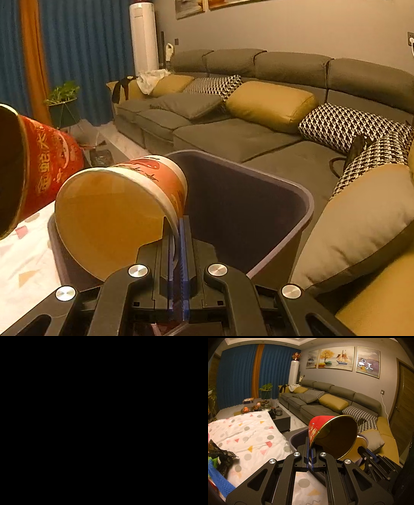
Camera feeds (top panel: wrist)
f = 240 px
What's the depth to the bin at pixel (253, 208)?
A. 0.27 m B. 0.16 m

A

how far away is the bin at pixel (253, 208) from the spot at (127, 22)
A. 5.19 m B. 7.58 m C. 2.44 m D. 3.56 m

D

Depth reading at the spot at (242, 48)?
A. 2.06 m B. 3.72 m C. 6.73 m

A

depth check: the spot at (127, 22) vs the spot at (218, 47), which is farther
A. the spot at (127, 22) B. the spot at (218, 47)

A

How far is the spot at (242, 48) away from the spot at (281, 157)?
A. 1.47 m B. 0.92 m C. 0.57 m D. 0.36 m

A

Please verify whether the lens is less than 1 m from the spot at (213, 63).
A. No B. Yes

A

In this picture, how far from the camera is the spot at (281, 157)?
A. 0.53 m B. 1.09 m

B

